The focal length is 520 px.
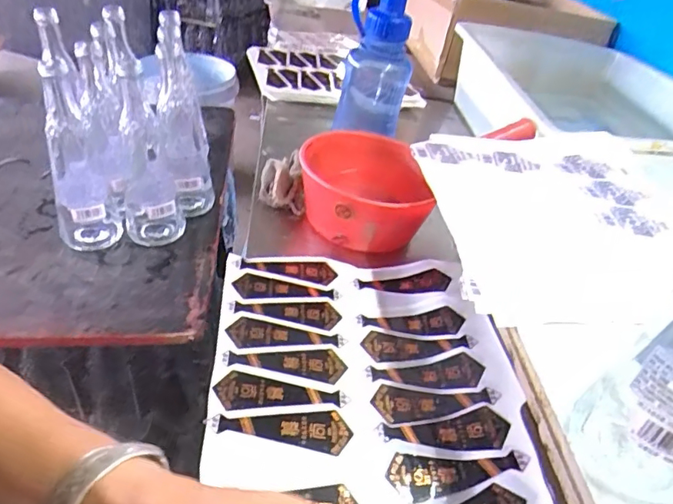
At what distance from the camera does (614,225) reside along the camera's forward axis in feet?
1.697

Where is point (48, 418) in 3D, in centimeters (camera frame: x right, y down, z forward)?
(-15.6, 9.0, 28.2)

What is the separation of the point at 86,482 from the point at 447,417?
0.937 feet

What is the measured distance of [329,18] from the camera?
61.27 inches

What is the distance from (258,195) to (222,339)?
241mm

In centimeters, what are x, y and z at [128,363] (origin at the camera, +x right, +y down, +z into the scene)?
(-25.0, 13.3, 62.4)

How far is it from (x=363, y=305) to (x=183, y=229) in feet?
0.867

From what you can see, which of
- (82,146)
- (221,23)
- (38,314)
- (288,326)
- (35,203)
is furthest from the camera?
(221,23)

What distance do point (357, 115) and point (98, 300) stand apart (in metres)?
0.570

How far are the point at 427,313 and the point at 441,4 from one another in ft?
3.392

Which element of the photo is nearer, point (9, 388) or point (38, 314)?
point (9, 388)

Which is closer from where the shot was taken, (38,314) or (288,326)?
(288,326)

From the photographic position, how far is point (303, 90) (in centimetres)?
95.9

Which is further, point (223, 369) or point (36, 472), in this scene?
point (223, 369)

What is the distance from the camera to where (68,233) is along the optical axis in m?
0.626

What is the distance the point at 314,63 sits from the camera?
1.093 m

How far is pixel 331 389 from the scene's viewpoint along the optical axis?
0.437 m

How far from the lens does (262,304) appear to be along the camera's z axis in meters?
0.503

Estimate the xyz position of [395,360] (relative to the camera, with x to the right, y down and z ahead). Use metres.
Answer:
(0.055, 0.100, 0.480)

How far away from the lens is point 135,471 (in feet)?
0.815

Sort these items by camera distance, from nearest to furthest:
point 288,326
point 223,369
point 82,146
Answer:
1. point 223,369
2. point 288,326
3. point 82,146

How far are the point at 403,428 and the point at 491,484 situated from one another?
0.252 feet

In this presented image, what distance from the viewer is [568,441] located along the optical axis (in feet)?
0.983
